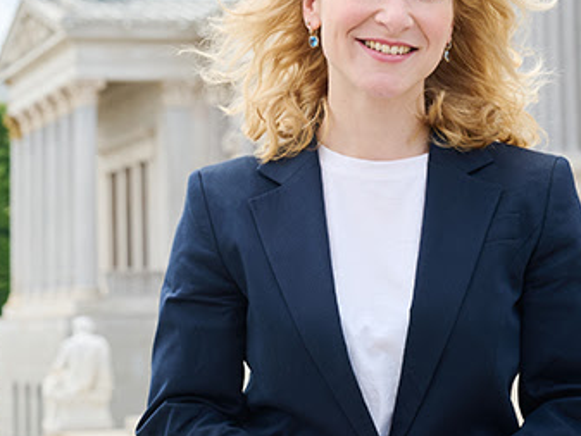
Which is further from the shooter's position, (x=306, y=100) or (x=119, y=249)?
(x=119, y=249)

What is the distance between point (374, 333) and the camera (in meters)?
2.86

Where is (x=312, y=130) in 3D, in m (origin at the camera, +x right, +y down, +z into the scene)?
(0.04, -0.16, 3.10)

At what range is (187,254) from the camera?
296cm

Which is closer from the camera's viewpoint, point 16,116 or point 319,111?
point 319,111

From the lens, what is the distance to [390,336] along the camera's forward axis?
2853 millimetres

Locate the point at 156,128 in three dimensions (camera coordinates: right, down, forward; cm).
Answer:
(-466, -311, 6031)

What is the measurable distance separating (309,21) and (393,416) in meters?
0.74

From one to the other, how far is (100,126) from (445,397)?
66.3 meters

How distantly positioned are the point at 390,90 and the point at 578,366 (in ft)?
1.81

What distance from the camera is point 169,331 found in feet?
9.60

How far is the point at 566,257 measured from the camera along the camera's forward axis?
288 cm

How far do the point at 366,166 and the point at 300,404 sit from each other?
44 cm

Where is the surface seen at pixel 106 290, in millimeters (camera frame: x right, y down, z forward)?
(-6144, 2411, 58081)

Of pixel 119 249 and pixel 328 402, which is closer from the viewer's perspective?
pixel 328 402

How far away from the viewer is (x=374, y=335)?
286 centimetres

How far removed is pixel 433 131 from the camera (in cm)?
306

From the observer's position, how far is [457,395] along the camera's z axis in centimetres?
281

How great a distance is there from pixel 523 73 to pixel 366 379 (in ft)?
2.48

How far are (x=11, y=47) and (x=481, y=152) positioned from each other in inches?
2521

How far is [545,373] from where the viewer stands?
9.43ft
